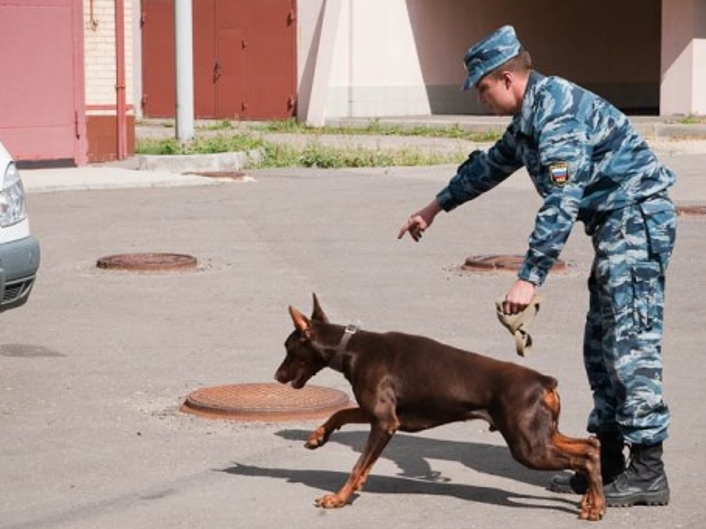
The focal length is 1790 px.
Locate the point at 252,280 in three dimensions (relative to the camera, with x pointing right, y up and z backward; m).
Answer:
(-0.69, -0.11, -12.18)

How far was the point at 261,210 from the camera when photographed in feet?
54.7

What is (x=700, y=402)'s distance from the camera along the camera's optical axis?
26.9 feet

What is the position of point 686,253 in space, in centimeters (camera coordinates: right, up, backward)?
(250, 8, -1344)

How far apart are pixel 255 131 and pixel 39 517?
81.2 feet

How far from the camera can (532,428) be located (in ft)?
19.8

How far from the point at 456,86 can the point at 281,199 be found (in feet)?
59.1

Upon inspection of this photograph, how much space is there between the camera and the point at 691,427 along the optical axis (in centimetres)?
768

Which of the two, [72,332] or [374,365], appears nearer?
[374,365]

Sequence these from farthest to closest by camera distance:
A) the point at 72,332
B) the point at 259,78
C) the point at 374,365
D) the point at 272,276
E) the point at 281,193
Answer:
the point at 259,78, the point at 281,193, the point at 272,276, the point at 72,332, the point at 374,365

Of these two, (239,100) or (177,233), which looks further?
(239,100)

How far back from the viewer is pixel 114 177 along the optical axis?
19666 millimetres

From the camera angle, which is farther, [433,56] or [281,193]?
[433,56]

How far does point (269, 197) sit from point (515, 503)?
11588mm

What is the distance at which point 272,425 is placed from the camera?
7.83 m

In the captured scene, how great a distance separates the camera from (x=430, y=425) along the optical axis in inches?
250

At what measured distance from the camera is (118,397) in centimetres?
839

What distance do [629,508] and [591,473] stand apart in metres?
0.36

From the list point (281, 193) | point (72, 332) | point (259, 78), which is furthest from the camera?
point (259, 78)

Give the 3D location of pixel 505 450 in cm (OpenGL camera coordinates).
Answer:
(62, -76, -733)

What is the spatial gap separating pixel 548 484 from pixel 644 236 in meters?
1.04

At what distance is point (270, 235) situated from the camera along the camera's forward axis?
14761 millimetres

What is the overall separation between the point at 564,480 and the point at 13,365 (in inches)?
145
